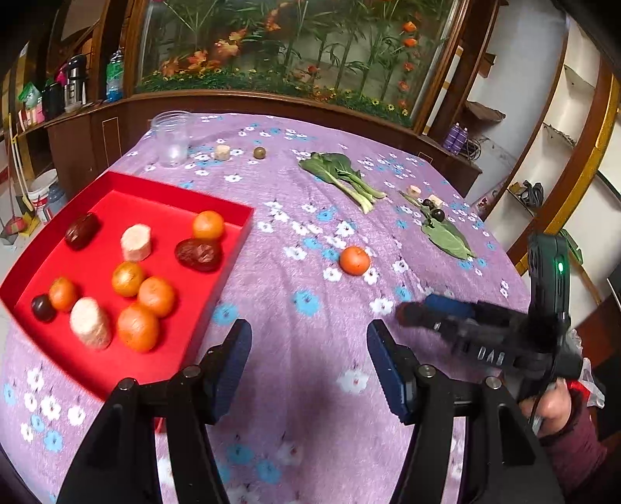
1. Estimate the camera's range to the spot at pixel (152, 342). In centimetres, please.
14.1 centimetres
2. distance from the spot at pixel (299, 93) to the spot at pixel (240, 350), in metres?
1.391 metres
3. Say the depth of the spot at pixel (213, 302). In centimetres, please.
18.8 centimetres
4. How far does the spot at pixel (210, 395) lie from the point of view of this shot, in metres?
0.063 metres
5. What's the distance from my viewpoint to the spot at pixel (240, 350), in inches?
3.8 inches
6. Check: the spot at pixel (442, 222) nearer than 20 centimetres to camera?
no
